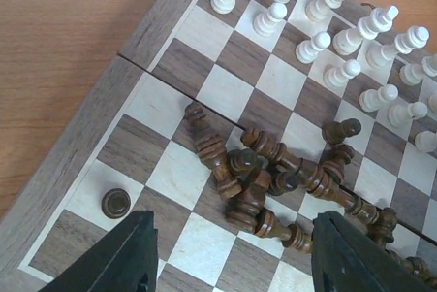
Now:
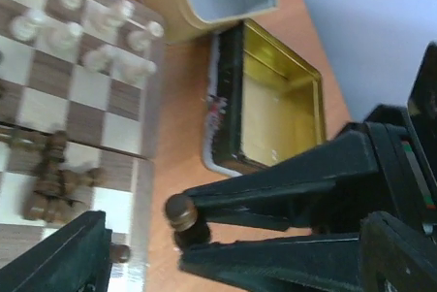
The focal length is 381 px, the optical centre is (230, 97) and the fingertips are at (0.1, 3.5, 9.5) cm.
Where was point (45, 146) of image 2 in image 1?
[375, 221]
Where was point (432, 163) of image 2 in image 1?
out of view
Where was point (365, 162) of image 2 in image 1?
out of view
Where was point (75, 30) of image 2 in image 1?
[421, 110]
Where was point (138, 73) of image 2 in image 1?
out of view
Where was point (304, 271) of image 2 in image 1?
out of view
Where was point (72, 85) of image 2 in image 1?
[402, 163]
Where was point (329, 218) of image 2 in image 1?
out of view
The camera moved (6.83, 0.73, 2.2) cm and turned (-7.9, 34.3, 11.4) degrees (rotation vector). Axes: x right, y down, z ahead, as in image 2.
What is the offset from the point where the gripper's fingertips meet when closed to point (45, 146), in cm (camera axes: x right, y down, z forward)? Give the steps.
In image 1: (375, 221)
Lens distortion: small
Without the rotation = (375, 221) rotated by (7.9, -34.3, -11.4) degrees = (154, 153)
Parallax in x = 154 - 45 = 109 px
Pixels from centre = 154 - 230 = -76 px
Depth = (focal length * move right - pixels from centre * move ahead) / parallax = (381 * 6.83 - (-76) * 2.2) / 109 = (2602.23 - (-167.2)) / 109 = 2769.43 / 109 = 25.4 cm
Right of the camera ~ -12.5 cm
Down from the camera ~ 3.3 cm
From the fingertips = (right, down, depth) - fingertips = (-12.5, 3.3, 25.4) - (0.1, 3.5, 9.5) = (-12.6, -0.2, 15.9) cm
Would closing now pinch that exact spot? no
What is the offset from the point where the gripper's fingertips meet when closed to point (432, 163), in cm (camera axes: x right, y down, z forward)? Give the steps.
In image 1: out of view, so can't triangulate
Depth ~ 13.9 cm
Right of the camera = (x - centre x) * depth / focal length = (432 - 230) * 13.9 / 381 = 7.4 cm
Down from the camera = (y - centre y) * depth / focal length = (163 - 97) * 13.9 / 381 = 2.4 cm
From the fingertips = (right, down, depth) - fingertips = (7.4, 2.4, 13.9) - (0.1, 3.5, 9.5) = (7.3, -1.1, 4.4) cm
Would closing now pinch that exact spot? no
